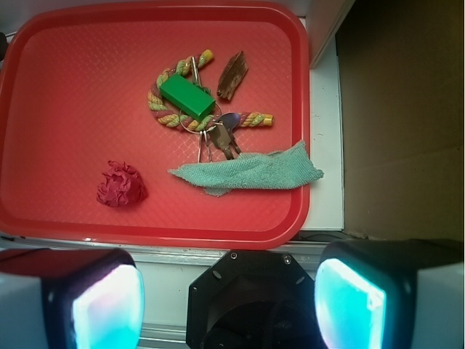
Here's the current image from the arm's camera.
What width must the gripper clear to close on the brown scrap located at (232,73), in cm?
2.6 centimetres
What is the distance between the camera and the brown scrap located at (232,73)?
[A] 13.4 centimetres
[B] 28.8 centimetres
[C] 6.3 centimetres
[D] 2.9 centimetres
B
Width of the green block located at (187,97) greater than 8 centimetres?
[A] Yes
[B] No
B
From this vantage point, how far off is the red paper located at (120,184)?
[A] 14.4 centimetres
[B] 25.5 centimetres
B
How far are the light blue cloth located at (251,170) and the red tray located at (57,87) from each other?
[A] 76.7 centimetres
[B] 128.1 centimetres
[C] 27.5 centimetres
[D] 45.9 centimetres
C
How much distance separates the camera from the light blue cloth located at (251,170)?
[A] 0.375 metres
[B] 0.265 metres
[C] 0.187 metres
B
